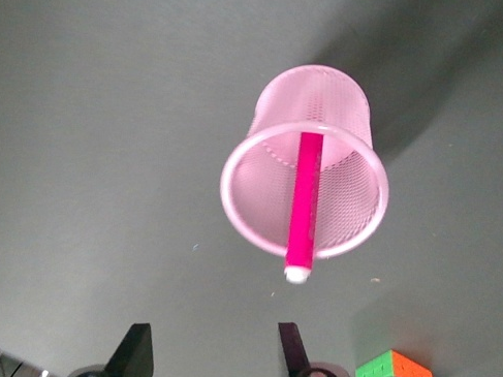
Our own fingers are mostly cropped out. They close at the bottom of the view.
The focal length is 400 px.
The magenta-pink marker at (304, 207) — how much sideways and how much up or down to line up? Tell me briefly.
The offset is 4.8 cm right and 5.8 cm up.

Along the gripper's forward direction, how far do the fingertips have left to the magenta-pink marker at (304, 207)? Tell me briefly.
The magenta-pink marker at (304, 207) is 7.5 cm ahead.

